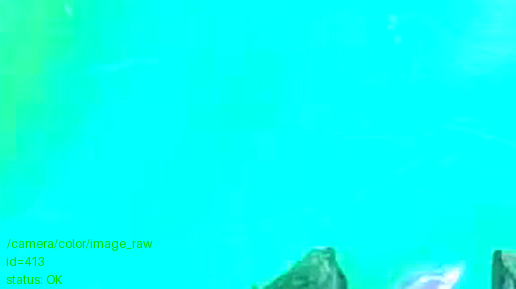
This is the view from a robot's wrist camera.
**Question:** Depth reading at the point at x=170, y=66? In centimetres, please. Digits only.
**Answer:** 13.1

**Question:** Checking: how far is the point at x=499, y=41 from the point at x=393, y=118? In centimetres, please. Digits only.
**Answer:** 2.9

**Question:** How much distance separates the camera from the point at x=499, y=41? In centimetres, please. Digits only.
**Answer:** 12.1

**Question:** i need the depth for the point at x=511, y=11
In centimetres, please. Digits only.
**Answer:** 12.0

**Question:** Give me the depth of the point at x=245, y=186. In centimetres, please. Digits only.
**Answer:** 13.3

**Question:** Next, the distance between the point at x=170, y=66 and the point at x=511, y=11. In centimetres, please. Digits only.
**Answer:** 7.5

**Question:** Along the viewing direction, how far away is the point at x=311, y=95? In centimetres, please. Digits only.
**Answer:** 12.8

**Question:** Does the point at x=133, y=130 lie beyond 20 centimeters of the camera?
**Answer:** no

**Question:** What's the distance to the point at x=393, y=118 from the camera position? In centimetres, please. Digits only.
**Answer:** 12.7

